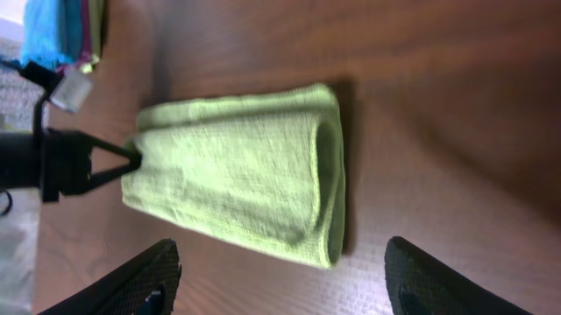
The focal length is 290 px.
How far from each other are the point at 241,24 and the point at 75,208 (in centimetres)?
50.7

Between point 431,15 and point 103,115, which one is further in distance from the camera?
point 103,115

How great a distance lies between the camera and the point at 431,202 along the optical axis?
136mm

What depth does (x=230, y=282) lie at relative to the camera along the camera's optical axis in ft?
0.743

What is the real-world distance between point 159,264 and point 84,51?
54.4 centimetres

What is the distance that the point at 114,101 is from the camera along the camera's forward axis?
43.3 cm

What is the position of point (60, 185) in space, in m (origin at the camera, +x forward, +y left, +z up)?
(0.266, 0.206, -0.028)

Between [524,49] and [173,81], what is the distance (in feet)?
0.974

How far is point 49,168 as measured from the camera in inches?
10.05

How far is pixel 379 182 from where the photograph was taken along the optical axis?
153 mm

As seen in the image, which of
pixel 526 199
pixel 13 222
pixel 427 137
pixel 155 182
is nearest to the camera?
pixel 526 199

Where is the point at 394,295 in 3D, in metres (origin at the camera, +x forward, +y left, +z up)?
(0.090, -0.037, -0.044)

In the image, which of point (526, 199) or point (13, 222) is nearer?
point (526, 199)

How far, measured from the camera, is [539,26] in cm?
11.4

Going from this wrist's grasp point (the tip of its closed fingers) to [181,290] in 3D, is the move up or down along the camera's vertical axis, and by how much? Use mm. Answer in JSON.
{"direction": "down", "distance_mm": 96}

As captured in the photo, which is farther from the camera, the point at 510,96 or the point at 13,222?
the point at 13,222

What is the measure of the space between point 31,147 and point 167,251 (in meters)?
0.263

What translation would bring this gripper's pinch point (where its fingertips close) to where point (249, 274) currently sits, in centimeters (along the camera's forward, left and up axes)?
(11.9, 2.1, -5.4)

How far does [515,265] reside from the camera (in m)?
0.114

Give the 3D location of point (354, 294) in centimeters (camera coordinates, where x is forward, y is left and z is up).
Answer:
(15.8, -4.3, -7.7)

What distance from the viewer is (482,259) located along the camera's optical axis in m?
0.121

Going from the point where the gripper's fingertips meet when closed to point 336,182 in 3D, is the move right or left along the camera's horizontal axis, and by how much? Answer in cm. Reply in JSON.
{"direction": "right", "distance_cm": 3.3}

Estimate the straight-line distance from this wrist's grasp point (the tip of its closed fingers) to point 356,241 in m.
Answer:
0.078

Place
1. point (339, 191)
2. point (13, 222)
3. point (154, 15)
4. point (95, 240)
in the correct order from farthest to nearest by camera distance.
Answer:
point (13, 222)
point (95, 240)
point (154, 15)
point (339, 191)

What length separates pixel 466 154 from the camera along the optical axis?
127 mm

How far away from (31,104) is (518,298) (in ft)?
4.067

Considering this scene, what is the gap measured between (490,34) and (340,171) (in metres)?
0.094
